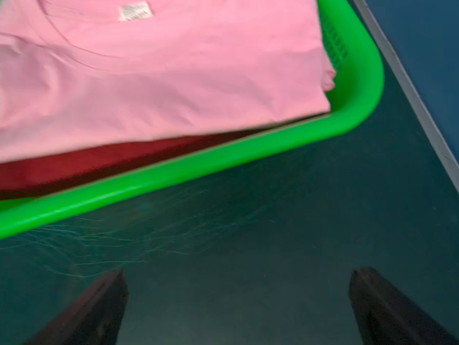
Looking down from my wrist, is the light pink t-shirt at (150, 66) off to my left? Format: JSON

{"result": true}

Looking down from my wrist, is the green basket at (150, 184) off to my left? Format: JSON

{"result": true}

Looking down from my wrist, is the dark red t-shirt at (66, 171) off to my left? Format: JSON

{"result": true}

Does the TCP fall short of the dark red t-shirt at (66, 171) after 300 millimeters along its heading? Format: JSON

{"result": false}

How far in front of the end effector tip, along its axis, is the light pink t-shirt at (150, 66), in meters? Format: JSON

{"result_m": 0.201}

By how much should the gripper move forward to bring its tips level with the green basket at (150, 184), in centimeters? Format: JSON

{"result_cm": 9.0}

